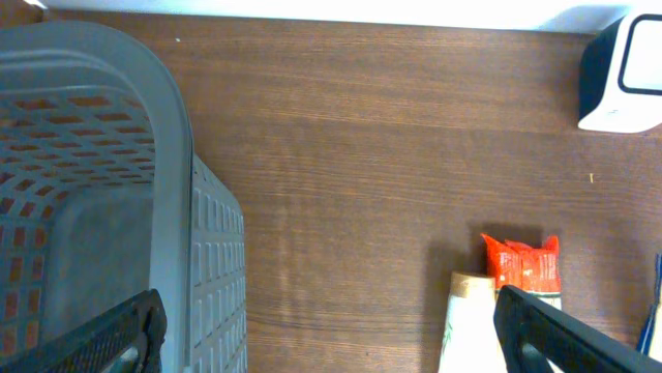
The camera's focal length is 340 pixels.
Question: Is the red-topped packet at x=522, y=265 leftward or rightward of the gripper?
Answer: right

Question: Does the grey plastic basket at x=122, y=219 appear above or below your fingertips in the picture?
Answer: above

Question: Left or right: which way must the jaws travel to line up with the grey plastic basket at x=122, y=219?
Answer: left

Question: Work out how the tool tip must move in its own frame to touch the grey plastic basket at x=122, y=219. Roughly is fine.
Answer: left by 27cm / down by 15cm / forward by 30cm

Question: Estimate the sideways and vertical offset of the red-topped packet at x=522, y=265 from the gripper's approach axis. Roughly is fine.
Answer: right by 22cm / down by 17cm

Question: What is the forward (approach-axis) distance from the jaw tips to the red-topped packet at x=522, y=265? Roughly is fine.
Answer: 23cm

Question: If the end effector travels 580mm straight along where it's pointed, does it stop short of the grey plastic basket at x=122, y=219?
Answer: no

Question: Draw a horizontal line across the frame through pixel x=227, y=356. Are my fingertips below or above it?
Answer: above

